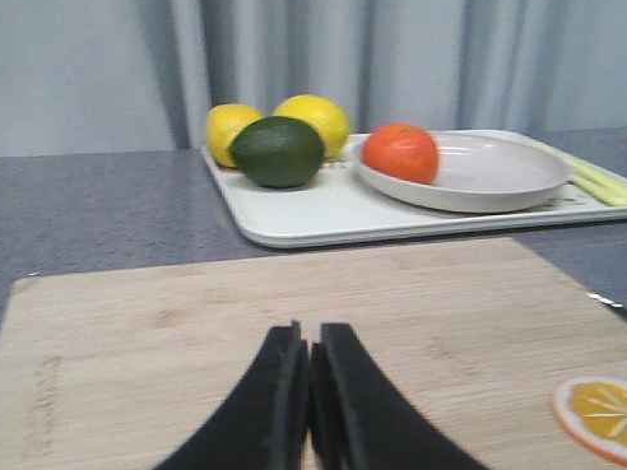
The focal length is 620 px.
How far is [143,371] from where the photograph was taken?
0.952ft

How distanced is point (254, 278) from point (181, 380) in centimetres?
10.5

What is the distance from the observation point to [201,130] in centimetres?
69.1

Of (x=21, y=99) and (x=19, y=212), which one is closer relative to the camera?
(x=19, y=212)

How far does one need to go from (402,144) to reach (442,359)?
267 millimetres

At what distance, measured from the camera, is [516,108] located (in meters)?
0.813

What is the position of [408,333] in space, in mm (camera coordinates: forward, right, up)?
(329, 50, -51)

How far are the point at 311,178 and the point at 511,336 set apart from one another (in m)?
0.282

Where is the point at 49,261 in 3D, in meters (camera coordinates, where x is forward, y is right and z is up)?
(0.425, -0.179, -0.018)

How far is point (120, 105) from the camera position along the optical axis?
649 mm

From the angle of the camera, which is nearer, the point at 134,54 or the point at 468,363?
the point at 468,363

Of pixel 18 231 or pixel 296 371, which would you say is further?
pixel 18 231

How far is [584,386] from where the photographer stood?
0.938 ft

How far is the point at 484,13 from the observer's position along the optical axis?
2.483 feet

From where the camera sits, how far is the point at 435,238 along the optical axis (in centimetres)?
48.4

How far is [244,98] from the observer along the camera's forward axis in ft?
2.344

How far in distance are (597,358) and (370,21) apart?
1.781 feet

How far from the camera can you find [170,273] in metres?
0.382

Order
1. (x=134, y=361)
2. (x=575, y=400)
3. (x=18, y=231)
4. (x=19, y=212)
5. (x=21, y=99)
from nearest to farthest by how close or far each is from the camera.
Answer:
(x=575, y=400) → (x=134, y=361) → (x=18, y=231) → (x=19, y=212) → (x=21, y=99)

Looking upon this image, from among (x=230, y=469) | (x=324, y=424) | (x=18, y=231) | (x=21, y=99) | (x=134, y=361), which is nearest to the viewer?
(x=230, y=469)

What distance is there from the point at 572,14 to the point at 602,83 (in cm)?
12.0

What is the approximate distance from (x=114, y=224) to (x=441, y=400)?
0.307 metres

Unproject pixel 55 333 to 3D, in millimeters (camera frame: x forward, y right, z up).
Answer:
(318, -130, -49)
